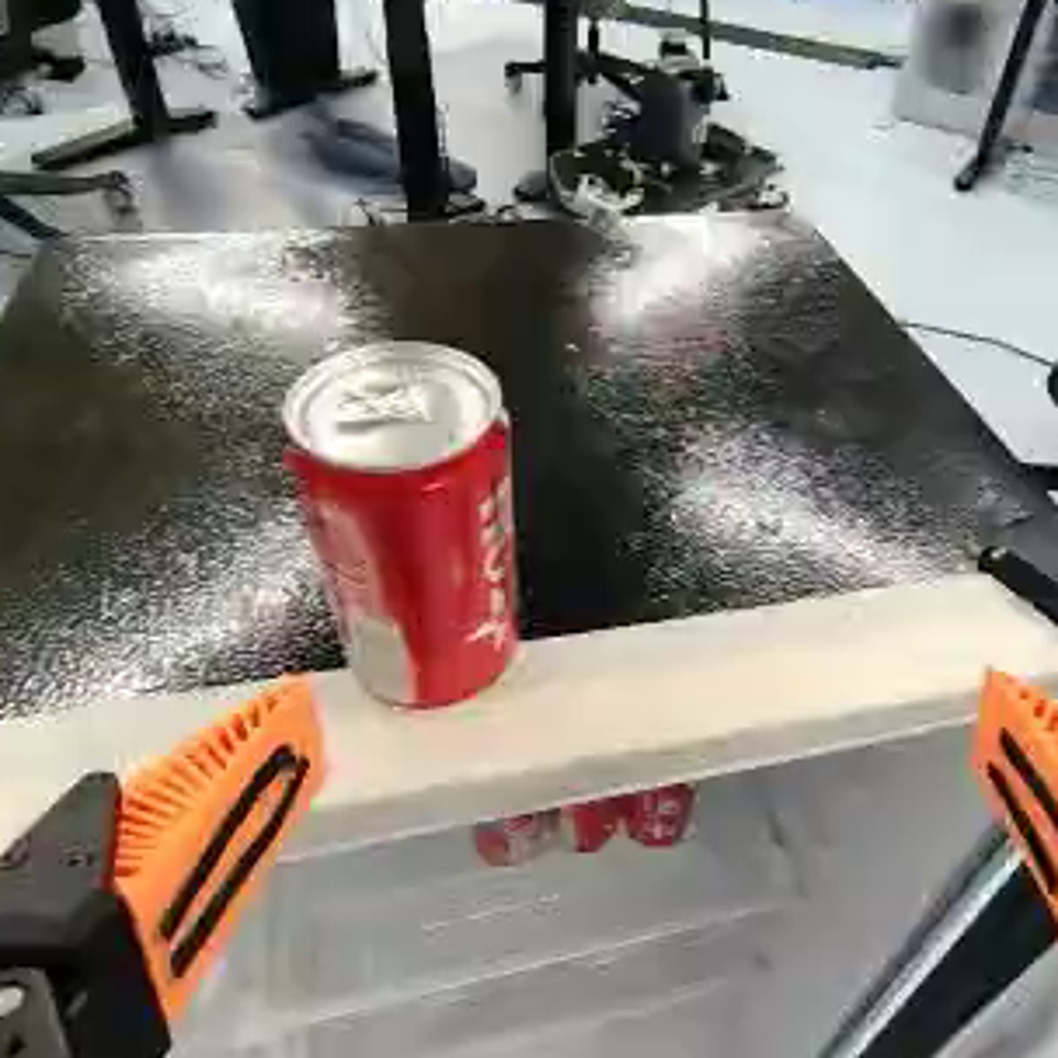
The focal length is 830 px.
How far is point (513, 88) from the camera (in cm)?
324.5
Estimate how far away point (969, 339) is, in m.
2.078
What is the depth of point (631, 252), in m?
0.512
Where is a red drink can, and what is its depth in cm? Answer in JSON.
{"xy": [395, 426], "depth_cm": 21.0}
